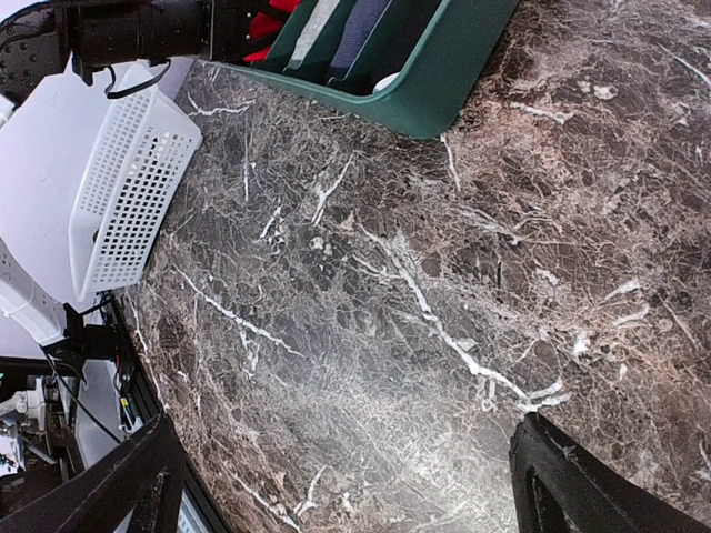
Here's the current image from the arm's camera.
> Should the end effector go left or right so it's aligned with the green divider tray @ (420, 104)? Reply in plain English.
In this image, the green divider tray @ (420, 104) sits on the gripper's right.
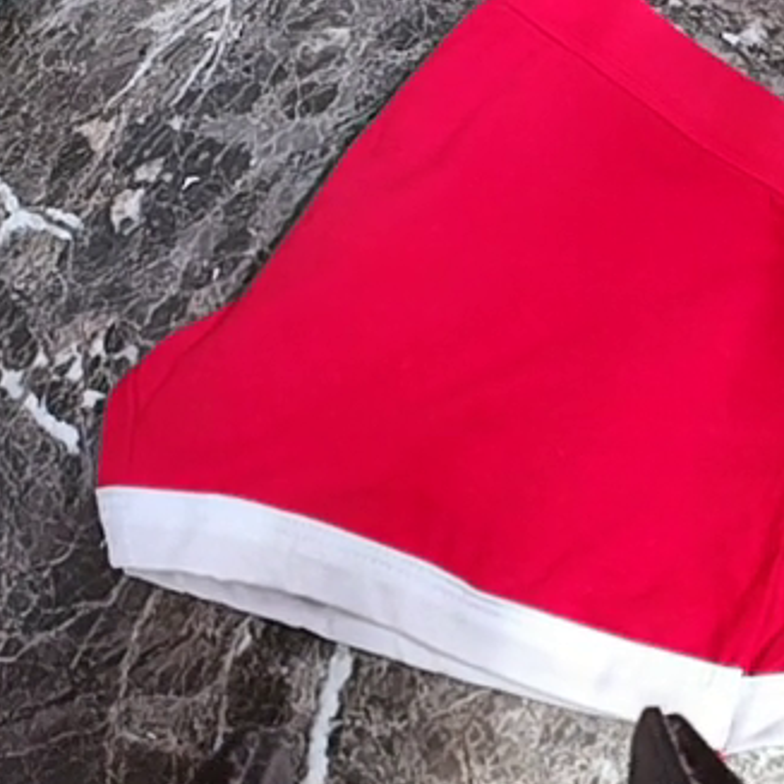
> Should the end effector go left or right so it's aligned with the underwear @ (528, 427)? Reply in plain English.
In this image, the underwear @ (528, 427) sits on the gripper's right.
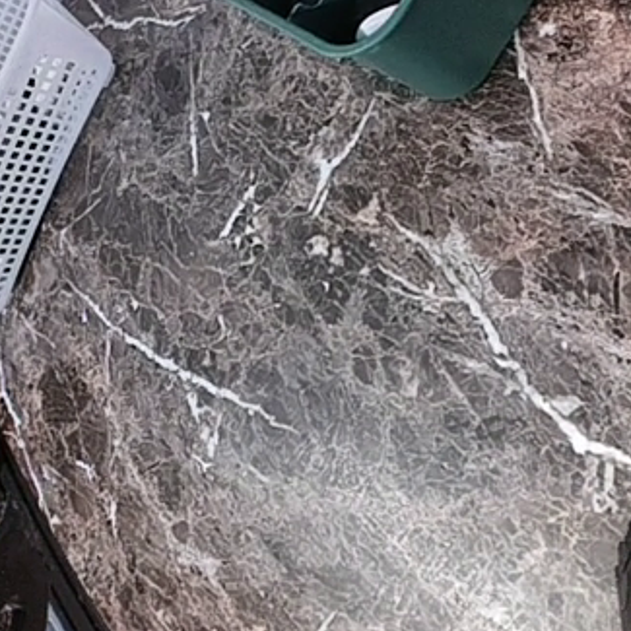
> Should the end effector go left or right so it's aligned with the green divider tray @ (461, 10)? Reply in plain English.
In this image, the green divider tray @ (461, 10) sits on the gripper's right.
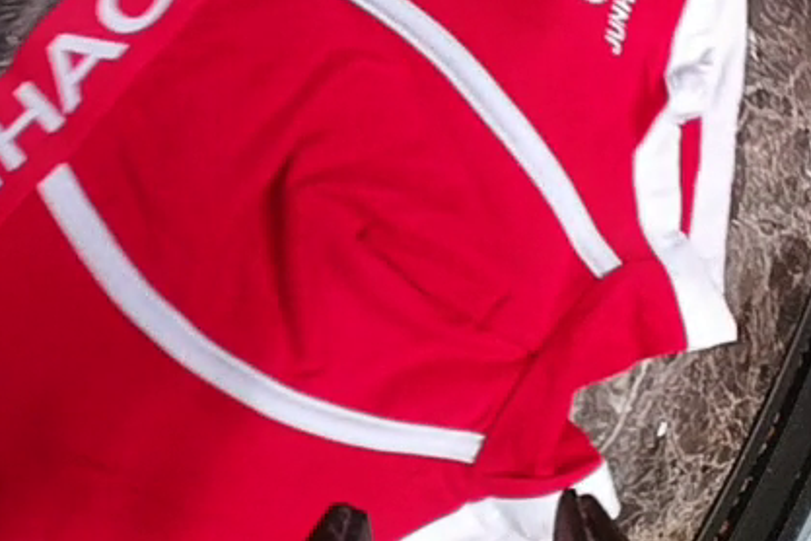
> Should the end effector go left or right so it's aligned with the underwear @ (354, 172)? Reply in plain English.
In this image, the underwear @ (354, 172) sits on the gripper's left.
